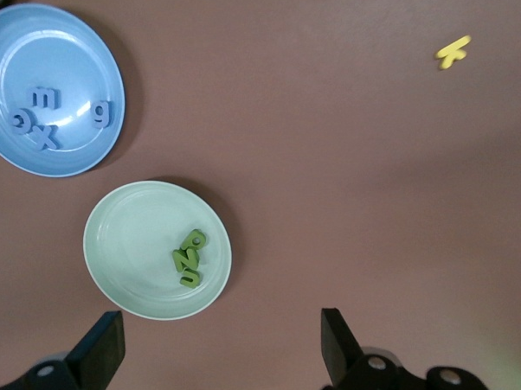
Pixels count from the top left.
### how much do i slide the jaws over and up or down so they're lined up on the blue plate at <47, 93>
Before approaching the blue plate at <47, 93>, the arm must first move 23.3 cm left and 15.2 cm up.

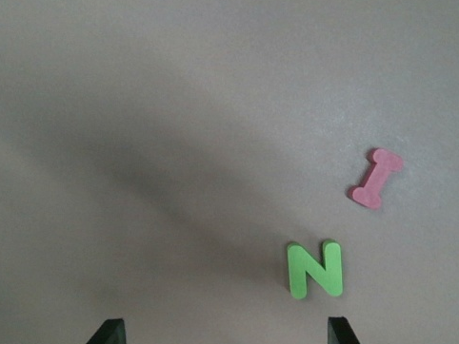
### how much do i slide the jaws over and up or down so they're lined up on the green letter at <303, 264>
Before approaching the green letter at <303, 264>, the arm must first move 4.0 cm right and 1.5 cm up.

